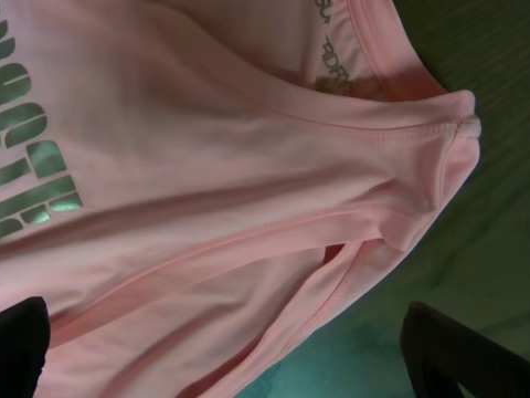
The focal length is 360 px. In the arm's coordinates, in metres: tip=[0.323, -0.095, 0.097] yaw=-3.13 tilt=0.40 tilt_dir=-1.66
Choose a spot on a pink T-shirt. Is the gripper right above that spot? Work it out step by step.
Pink T-shirt: pixel (137, 149)
Where the gripper would land: (217, 255)
Error right in the image ≈ -0.043 m
Error up in the image ≈ 0.058 m
Image right, in the arm's axes = (cos(yaw), sin(yaw)) = (cos(-3.13), sin(-3.13)) = (-1.000, -0.012)
Image up, in the arm's axes = (-sin(yaw), cos(yaw)) = (0.012, -1.000)
Move = error right × image right + error up × image up = -0.043 × (-1.000, -0.012) + 0.058 × (0.012, -1.000) = (0.044, -0.057) m
Goal = tip + move = (0.323, -0.095) + (0.044, -0.057) = (0.367, -0.152) m
Distance to move = √(0.044² + (-0.057)²) = 0.072 m
Lined up (within 0.02 m)? 0.072 ≥ 0.02, so no
